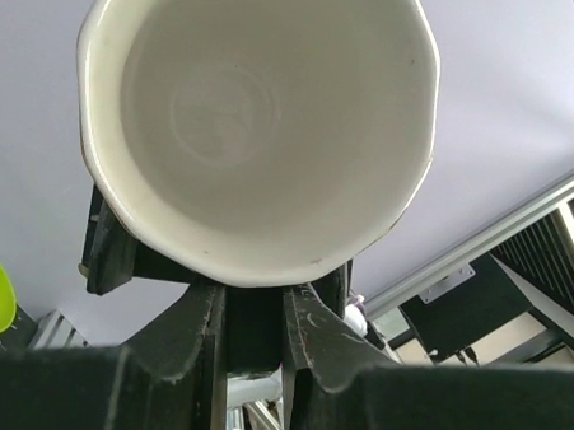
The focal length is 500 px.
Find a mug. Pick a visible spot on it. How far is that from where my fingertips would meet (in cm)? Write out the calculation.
Where the fingertips would meet: at (257, 274), depth ≈ 14.9 cm
Mug: at (260, 65), depth ≈ 14.4 cm
Ahead = object depth - fingertip depth = 14.4 - 14.9 = -0.5 cm
Right of the fingertips ≈ 0.1 cm
Down from the fingertips ≈ -6.1 cm
Straight-line distance = √(ahead² + right² + down²) = √((-0.5)² + 0.1² + (-6.1)²) = 6.1 cm
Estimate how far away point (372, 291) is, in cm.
86.6
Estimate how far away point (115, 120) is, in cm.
12.1
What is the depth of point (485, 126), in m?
0.78
